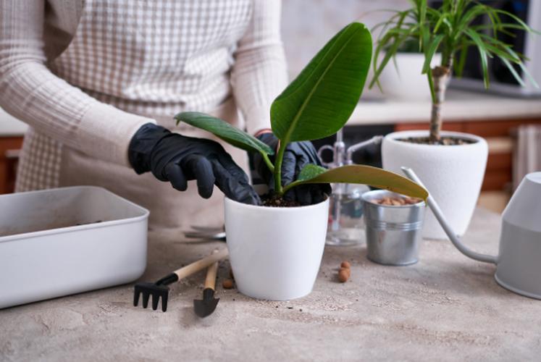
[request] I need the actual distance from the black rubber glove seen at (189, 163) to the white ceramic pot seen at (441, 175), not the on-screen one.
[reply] 0.4 m.
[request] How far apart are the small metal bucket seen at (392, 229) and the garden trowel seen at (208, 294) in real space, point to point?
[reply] 0.3 m.
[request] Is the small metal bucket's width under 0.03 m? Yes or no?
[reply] No.
